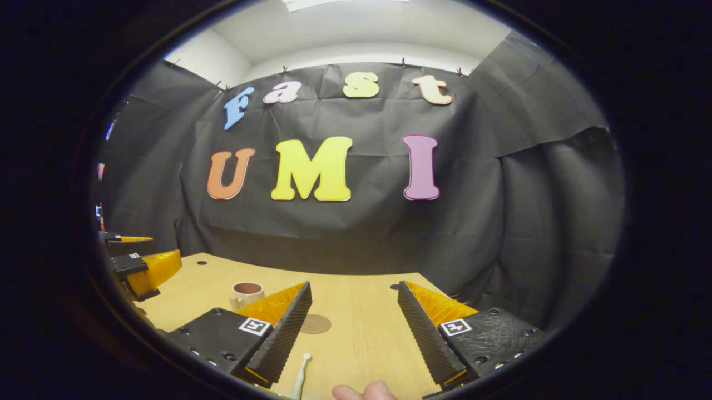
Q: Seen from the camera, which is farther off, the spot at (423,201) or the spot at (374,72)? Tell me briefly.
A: The more distant is the spot at (374,72).
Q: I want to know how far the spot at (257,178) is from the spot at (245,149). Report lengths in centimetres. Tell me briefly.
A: Just about 23.2 cm.
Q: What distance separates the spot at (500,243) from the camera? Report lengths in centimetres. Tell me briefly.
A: Maybe 61.4 cm.
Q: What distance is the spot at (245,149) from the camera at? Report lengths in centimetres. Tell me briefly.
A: The spot at (245,149) sits about 76.6 cm away.
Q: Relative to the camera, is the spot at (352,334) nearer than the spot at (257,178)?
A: Yes.
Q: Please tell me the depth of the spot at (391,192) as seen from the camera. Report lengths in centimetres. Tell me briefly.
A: Close to 68.5 cm.
